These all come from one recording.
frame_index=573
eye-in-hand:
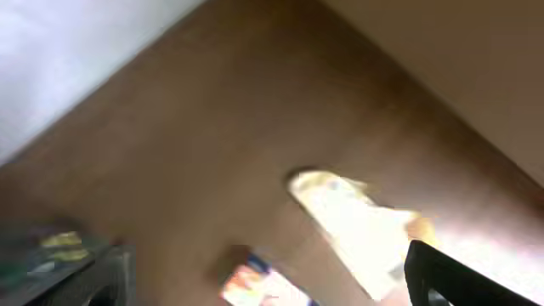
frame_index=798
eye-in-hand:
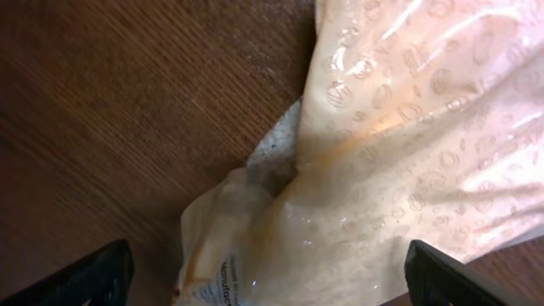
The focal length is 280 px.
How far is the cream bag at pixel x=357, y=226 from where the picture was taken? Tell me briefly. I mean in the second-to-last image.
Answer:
46.0 centimeters.
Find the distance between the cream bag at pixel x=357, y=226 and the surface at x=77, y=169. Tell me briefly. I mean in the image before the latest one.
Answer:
Straight line: 51.6 centimeters.
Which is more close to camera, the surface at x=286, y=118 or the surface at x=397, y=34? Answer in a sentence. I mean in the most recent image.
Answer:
The surface at x=397, y=34 is closer to the camera.
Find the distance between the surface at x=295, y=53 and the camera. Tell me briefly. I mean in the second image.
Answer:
About 9.9 centimeters.
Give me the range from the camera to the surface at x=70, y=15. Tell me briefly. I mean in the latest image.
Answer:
Estimated at 10.9 centimeters.
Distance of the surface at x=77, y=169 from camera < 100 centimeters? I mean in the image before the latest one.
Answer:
yes
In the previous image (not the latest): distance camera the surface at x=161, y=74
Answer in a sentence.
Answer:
Its depth is about 55.1 centimeters.
